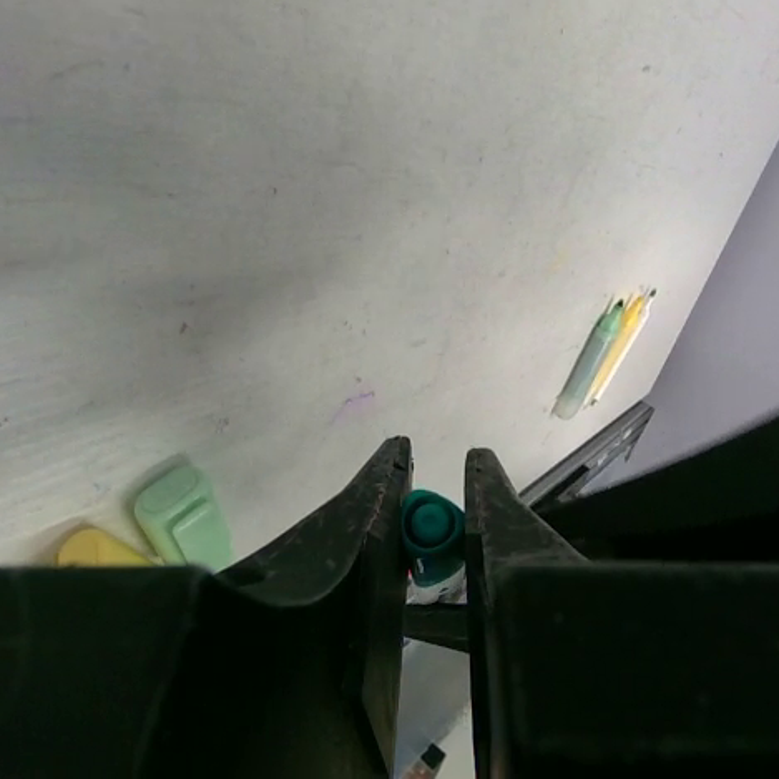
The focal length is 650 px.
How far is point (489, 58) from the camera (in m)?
0.226
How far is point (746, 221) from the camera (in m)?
0.735
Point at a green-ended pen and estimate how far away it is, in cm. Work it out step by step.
Position in the image: (598, 342)
Edge pixels: (561, 418), (620, 300)
Span in pixels = √((620 - 561)² + (418 - 300)²) = 132 px
Physical span ≈ 10.4 cm
Depth = focal length · physical span / span in pixels = 650 · 10.4 / 132 = 51.2 cm
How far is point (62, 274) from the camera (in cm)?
14.6
